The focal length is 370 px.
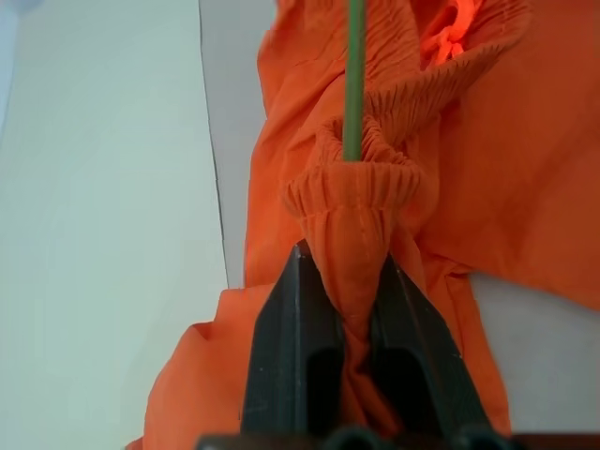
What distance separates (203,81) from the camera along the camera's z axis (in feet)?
1.229

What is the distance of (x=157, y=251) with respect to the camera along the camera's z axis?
1.079 feet

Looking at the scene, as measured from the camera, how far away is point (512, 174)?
18.7cm

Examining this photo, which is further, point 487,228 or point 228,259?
point 228,259

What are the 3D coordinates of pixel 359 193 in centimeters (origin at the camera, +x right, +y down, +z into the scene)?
(1.0, -0.5, 6.3)

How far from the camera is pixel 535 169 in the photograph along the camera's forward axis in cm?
18.4

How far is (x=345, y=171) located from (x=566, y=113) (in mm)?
188

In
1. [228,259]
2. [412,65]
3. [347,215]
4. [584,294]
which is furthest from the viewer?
[228,259]

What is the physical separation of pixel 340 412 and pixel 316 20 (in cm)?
14.0

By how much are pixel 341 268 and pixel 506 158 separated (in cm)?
16.7

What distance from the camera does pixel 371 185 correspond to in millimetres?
64

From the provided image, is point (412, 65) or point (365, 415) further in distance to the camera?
point (412, 65)

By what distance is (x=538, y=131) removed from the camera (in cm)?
19.0

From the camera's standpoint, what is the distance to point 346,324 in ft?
0.220

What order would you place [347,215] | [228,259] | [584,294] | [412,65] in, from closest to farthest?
[347,215] < [412,65] < [584,294] < [228,259]

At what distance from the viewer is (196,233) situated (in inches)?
12.35

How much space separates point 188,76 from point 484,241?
13.28 inches

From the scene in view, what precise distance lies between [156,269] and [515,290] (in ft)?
0.894

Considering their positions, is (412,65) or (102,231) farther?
(102,231)

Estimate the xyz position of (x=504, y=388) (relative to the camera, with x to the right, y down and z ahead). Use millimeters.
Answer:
(96, 76, 169)

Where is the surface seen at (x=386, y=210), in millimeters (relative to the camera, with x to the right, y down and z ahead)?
(16, -3, 66)

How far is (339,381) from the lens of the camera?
0.064m

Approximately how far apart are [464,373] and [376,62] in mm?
93
